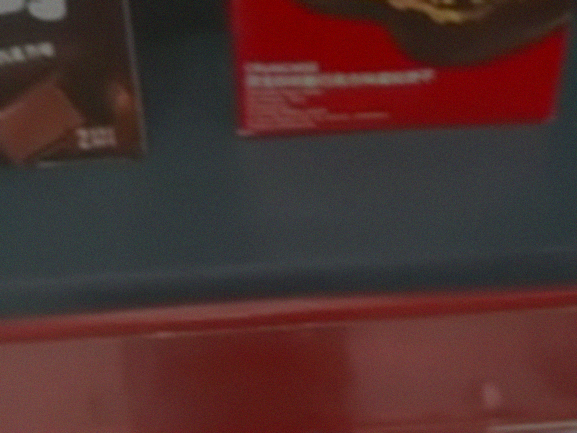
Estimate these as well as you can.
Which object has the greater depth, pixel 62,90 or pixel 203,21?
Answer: Pixel 203,21.
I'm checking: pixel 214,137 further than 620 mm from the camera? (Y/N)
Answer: N.
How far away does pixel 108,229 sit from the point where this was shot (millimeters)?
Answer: 259 mm.
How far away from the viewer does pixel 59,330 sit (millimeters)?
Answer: 235 mm.
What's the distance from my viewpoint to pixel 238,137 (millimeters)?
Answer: 293 mm.
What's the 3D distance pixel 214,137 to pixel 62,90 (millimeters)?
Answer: 50 mm.
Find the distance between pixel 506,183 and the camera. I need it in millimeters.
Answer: 272 mm.
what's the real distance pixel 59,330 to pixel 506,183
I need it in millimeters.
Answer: 131 mm.
